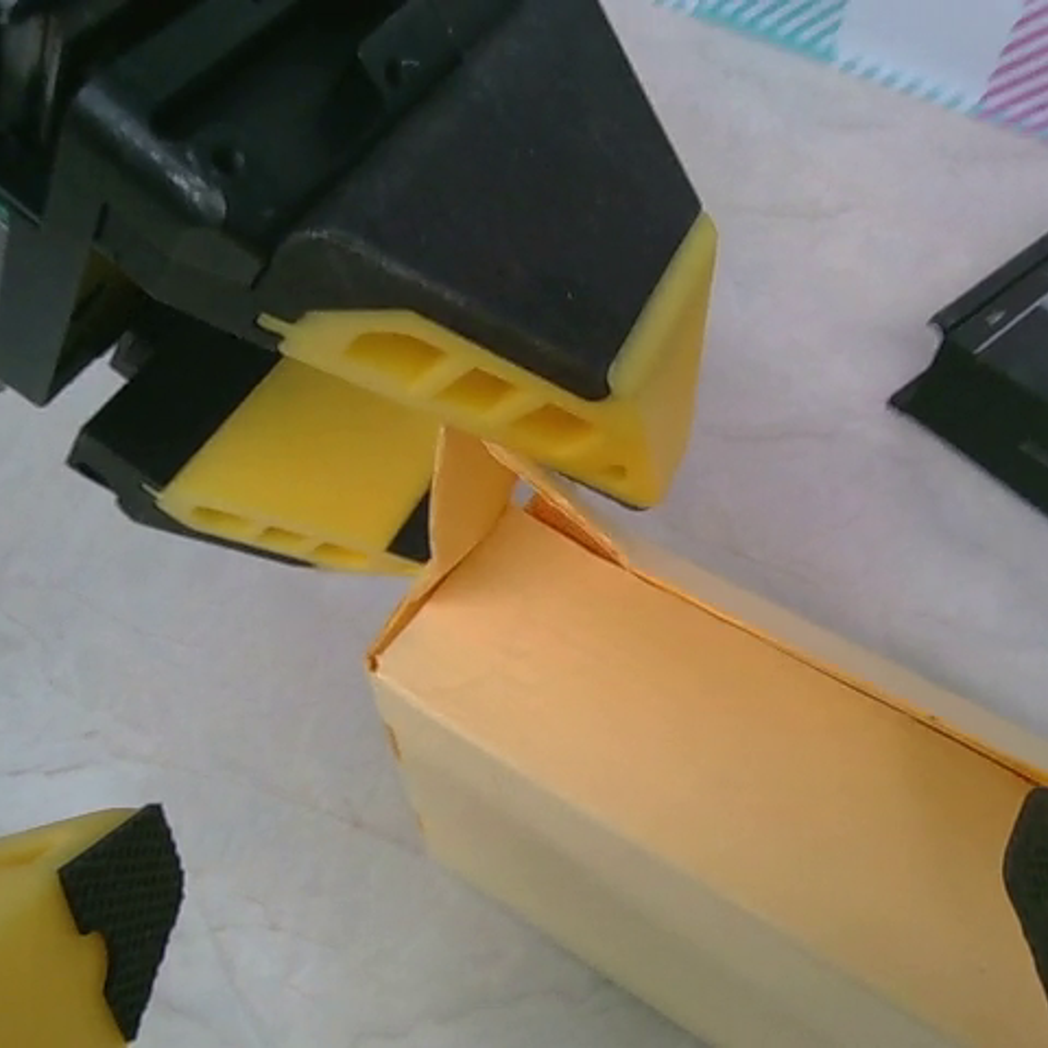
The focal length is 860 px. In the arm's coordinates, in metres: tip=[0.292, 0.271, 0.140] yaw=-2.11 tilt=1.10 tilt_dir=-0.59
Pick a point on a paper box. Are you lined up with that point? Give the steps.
Paper box: at (791, 839)
Where the gripper would land if it went straight down: (551, 1012)
Error right in the image ≈ 0.032 m
Error up in the image ≈ 0.011 m
Image right, in the arm's axes = (cos(yaw), sin(yaw)) = (cos(-2.11), sin(-2.11)) = (-0.513, -0.858)
Image up, in the arm's axes = (-sin(yaw), cos(yaw)) = (0.858, -0.513)
Move = error right · image right + error up · image up = 0.032 · (-0.513, -0.858) + 0.011 · (0.858, -0.513) = (-0.007, -0.033) m
Goal = tip + move = (0.292, 0.271) + (-0.007, -0.033) = (0.285, 0.238) m
Length of the move = √((-0.007)² + (-0.033)²) = 0.034 m
Lined up (within 0.02 m)? 0.034 ≥ 0.02, so no
